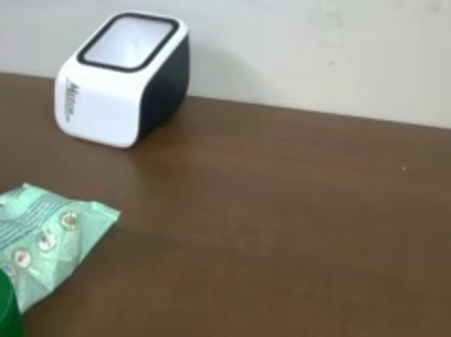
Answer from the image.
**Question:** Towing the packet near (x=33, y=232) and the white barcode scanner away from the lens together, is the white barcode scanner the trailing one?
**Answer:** no

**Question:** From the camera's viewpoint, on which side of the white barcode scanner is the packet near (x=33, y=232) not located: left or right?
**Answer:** right

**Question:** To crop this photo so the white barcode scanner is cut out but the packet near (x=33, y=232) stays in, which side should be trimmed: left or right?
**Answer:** right

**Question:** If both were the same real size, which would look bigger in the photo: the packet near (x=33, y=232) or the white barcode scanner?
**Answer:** the packet

